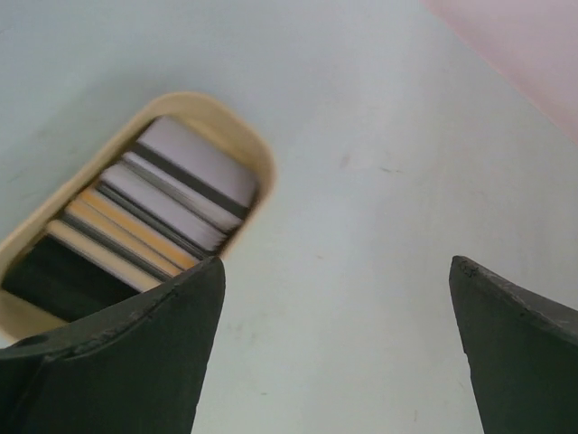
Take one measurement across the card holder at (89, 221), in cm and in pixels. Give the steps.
True size ≈ 18.9 cm
Opposite edges: (19, 338), (244, 124)
Size in the image = √((244 − 19)² + (338 − 124)²) = 311 px
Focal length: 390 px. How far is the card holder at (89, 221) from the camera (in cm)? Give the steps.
Distance = focal length × true size ÷ size in the image = 390 × 18.9 ÷ 311 = 23.7 cm
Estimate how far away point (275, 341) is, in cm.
30.9
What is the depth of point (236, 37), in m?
0.352
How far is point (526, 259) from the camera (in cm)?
49.5
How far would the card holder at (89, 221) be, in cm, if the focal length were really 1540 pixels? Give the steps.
Distance = focal length × true size ÷ size in the image = 1540 × 18.9 ÷ 311 = 93.6 cm
